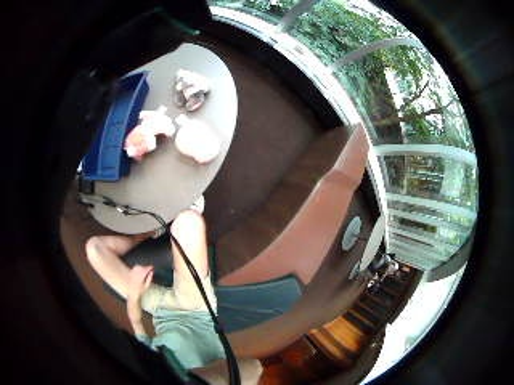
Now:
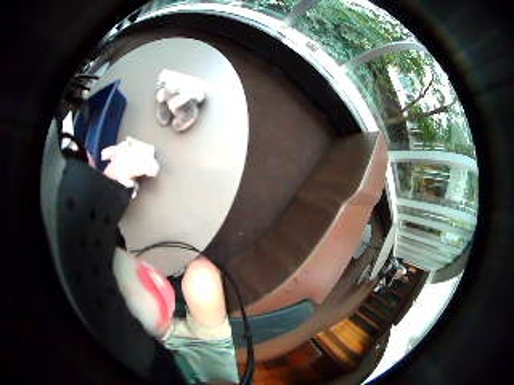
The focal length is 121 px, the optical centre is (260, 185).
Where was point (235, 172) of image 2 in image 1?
[226, 139]
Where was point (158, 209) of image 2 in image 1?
[167, 163]
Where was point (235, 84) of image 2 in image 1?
[230, 82]
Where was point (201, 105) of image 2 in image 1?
[206, 94]
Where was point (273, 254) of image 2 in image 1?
[259, 228]
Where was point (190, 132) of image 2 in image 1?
[197, 112]
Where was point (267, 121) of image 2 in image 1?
[258, 114]
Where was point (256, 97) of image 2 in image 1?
[250, 94]
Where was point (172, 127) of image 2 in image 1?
[185, 108]
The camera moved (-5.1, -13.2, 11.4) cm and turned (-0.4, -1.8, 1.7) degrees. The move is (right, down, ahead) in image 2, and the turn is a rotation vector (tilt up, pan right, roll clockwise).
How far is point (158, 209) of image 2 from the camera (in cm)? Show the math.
In image 1: (167, 163)
Lens distortion: too large to triangulate
Depth by eye ≈ 25.3 cm
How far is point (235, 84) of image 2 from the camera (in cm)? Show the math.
In image 1: (230, 82)
Lens distortion: too large to triangulate
Depth by eye ≈ 27.7 cm
